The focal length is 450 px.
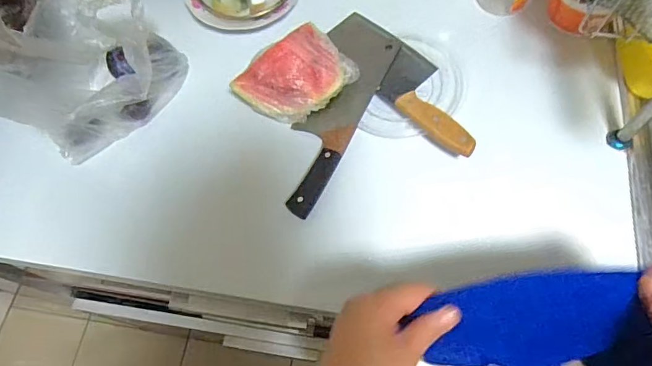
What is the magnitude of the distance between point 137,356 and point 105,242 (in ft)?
1.956

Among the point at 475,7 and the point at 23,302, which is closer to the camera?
the point at 475,7

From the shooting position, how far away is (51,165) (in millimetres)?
692

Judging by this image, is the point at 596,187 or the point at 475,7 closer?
the point at 596,187

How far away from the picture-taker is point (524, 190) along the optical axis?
0.585m

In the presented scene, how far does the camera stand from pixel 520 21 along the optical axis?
2.158 ft

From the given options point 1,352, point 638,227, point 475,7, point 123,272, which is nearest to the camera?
point 638,227

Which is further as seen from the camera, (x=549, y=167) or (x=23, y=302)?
(x=23, y=302)

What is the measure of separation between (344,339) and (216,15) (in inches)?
21.09

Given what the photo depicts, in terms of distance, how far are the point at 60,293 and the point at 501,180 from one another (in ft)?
2.767

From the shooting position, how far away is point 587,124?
59.5cm

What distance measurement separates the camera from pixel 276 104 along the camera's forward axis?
0.580 meters

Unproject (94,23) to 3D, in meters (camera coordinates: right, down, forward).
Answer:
(-0.263, -0.182, 0.509)

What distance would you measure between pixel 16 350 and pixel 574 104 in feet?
4.910

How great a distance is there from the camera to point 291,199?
0.548 m

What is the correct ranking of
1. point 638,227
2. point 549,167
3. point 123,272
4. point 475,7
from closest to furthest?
point 638,227
point 549,167
point 475,7
point 123,272

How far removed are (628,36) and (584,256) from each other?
0.239 metres

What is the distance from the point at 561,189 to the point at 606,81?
163 millimetres

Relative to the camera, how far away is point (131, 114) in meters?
0.590

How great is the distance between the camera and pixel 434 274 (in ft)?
1.692

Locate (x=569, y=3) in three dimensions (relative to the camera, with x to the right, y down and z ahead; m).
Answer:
(0.320, -0.236, 0.588)

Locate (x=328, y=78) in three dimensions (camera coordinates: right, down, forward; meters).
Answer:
(0.004, -0.131, 0.563)

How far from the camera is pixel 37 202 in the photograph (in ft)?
2.356
